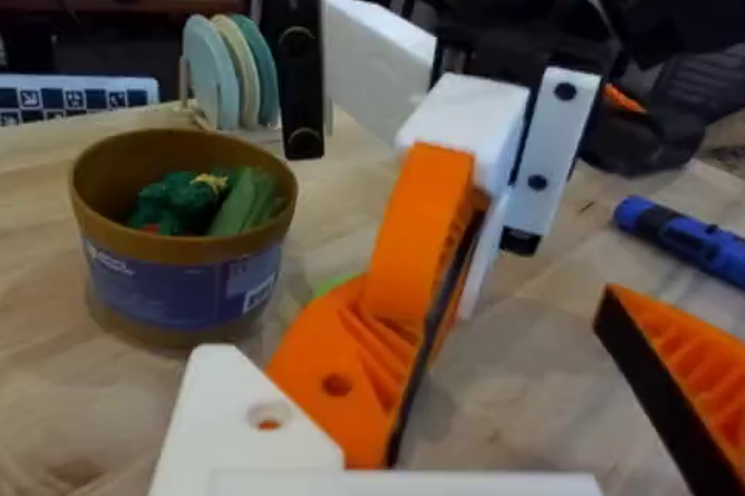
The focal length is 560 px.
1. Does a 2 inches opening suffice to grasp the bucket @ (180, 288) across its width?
No.
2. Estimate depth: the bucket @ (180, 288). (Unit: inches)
About 12.3 inches.
